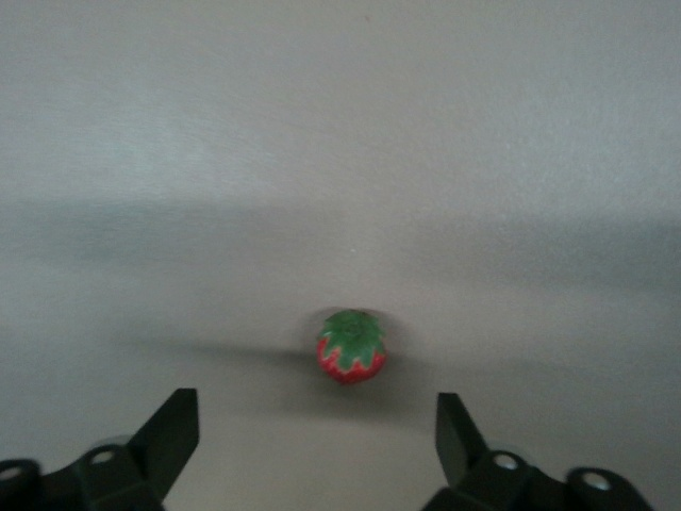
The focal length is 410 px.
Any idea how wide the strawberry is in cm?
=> 2.8
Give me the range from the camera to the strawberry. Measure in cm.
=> 17.0
